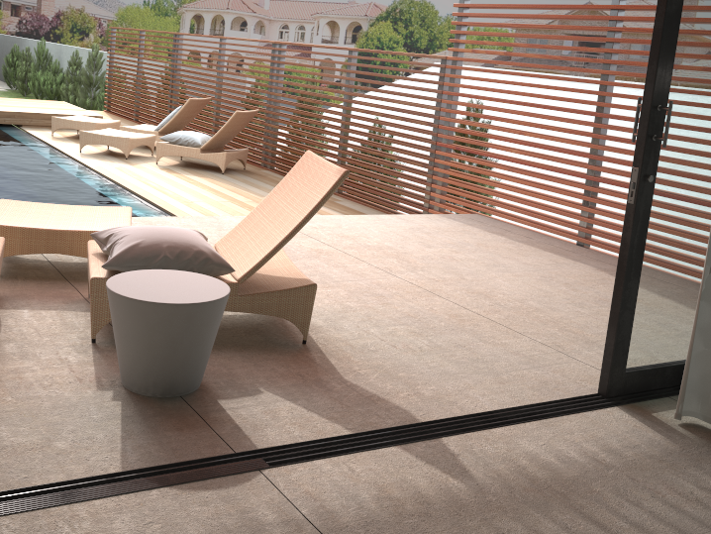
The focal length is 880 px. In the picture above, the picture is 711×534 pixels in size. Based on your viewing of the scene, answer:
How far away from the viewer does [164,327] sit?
126 inches

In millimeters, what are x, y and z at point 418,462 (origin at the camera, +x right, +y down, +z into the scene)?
(209, 649, 3033)

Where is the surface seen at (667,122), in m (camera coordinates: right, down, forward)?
(1.25, -0.58, 3.53)

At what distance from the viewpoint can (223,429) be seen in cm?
314

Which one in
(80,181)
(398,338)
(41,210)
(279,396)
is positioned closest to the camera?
(279,396)

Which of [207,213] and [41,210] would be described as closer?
[41,210]

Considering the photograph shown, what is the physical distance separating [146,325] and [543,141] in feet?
43.9

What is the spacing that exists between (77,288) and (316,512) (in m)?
2.41

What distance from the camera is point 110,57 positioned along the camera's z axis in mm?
17276

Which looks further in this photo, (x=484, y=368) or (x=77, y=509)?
(x=484, y=368)

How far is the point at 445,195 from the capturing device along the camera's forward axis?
8.75 m

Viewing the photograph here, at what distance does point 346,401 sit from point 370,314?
1.23 metres

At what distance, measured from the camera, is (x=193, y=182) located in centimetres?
1011

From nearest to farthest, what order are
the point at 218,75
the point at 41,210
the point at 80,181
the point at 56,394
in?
the point at 56,394, the point at 41,210, the point at 80,181, the point at 218,75

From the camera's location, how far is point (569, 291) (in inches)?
224

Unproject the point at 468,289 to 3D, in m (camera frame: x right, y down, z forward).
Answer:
(0.69, 0.13, 5.45)

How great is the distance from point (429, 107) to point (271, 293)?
523cm

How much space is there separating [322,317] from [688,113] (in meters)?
2.01

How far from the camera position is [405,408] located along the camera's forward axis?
139 inches

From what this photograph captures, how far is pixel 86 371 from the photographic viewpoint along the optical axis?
3.51 metres

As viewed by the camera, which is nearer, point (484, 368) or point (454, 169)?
point (484, 368)

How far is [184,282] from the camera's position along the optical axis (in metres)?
3.45

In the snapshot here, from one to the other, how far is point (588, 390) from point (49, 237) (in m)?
2.79
